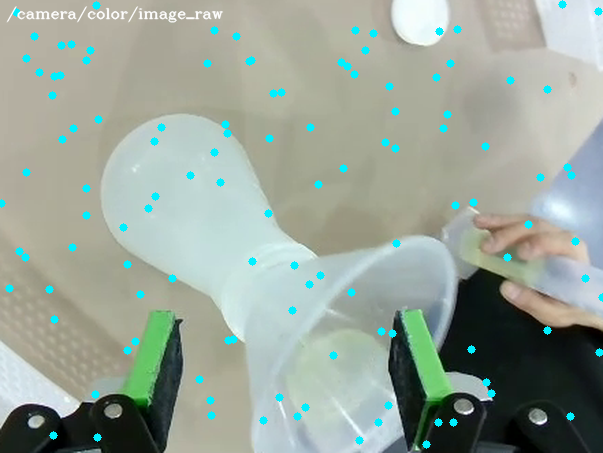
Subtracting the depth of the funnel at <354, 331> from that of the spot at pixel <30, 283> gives 103 millimeters.
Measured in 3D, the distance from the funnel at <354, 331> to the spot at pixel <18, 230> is 230 millimeters.
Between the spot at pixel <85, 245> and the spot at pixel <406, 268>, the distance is 235 millimeters.
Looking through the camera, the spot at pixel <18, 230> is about 291 millimeters away.
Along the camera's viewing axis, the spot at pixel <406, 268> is 174 millimeters out.
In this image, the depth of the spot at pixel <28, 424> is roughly 87 millimeters.
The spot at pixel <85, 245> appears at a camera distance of 318 millimeters.
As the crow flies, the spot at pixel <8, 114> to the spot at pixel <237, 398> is 315 millimeters.
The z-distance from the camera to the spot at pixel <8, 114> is 263 millimeters.
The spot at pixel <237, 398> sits 441 millimeters from the camera.
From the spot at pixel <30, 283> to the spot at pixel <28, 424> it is 256 millimeters.
